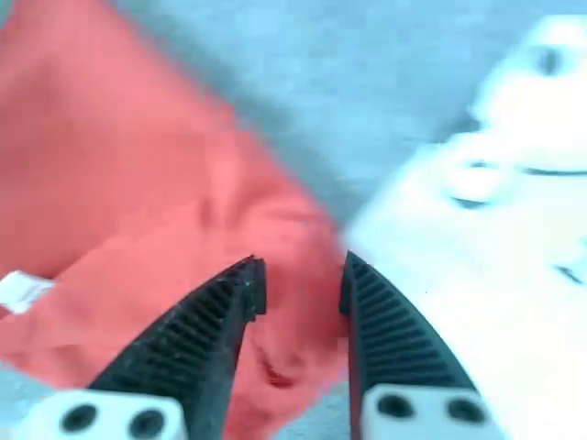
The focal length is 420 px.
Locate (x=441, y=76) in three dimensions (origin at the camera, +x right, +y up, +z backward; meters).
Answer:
(0.052, 0.047, -0.143)

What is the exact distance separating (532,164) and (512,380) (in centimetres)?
9.8

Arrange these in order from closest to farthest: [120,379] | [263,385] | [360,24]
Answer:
[120,379], [360,24], [263,385]

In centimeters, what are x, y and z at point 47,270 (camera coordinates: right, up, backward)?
(-9.4, -2.2, -16.4)

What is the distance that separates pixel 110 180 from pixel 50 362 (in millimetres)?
81

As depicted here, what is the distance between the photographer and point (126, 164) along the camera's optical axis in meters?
0.152

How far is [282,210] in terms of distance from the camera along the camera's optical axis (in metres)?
0.156

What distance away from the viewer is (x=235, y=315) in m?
0.110

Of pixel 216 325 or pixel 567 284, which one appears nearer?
pixel 216 325

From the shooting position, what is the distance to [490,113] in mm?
130

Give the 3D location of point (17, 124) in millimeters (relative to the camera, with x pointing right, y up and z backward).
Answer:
(-93, 31, -144)

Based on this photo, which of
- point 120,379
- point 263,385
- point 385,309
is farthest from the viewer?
point 263,385

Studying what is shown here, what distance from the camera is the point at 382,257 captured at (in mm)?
164

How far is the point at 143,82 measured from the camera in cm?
14.1

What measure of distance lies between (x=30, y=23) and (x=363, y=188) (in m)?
0.128

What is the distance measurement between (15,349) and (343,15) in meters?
0.175

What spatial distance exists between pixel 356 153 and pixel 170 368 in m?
0.102

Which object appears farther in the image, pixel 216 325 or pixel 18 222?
pixel 18 222

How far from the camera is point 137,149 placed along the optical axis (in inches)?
5.90

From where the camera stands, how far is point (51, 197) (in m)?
0.156

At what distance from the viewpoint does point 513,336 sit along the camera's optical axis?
16.9 centimetres

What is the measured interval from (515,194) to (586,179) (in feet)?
0.072
